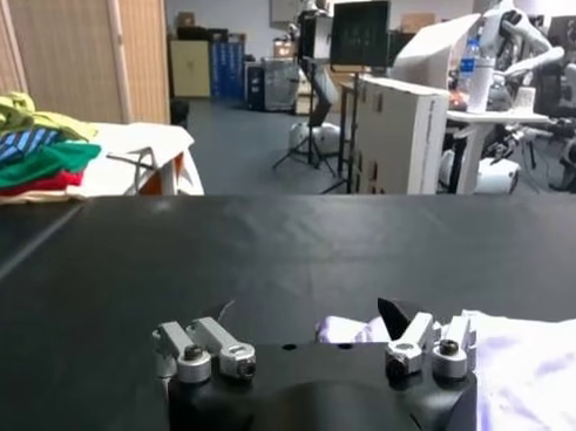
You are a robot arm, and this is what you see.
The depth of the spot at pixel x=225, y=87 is 726 cm.
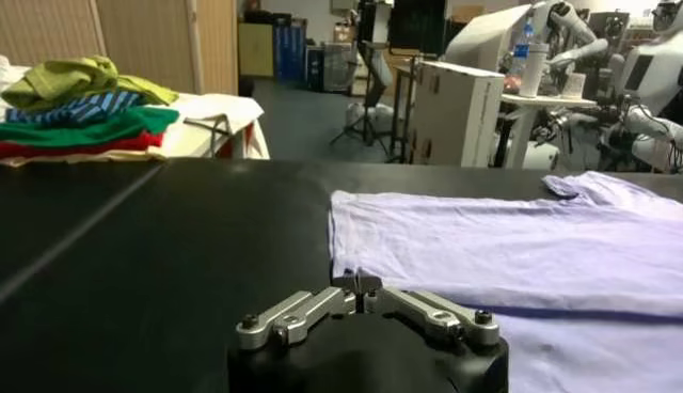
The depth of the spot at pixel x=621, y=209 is 47 cm.
